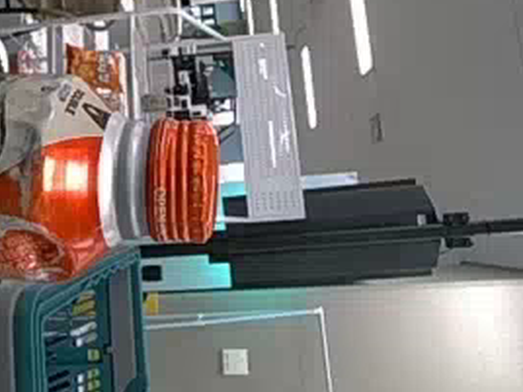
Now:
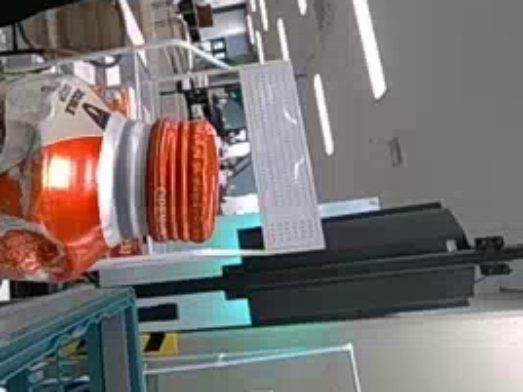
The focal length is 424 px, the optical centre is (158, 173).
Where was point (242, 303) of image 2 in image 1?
[224, 267]
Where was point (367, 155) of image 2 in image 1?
[349, 129]
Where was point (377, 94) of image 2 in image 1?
[363, 70]
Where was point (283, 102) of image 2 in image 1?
[274, 76]
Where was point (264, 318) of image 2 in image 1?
[243, 282]
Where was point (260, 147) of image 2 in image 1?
[248, 119]
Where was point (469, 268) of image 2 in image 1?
[436, 240]
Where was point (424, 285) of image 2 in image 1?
[393, 255]
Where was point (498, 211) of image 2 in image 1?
[467, 189]
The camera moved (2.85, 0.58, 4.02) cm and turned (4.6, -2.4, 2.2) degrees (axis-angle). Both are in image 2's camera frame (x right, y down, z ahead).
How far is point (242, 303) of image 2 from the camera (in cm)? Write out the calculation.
Match in image 1: (224, 267)
Lens distortion: small
Without the rotation = (224, 267) rotated by (-4.6, 2.4, -2.2) degrees = (248, 301)
Shift in x = 248 − 242 = 6 px, too small to triangulate
Depth ≈ 211.1 cm
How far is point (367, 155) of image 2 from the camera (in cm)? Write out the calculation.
Match in image 1: (349, 129)
Lens distortion: small
Without the rotation = (349, 129) rotated by (-4.6, 2.4, -2.2) degrees = (368, 155)
Shift in x = 368 − 367 = 1 px, too small to triangulate
Depth ≈ 454.3 cm
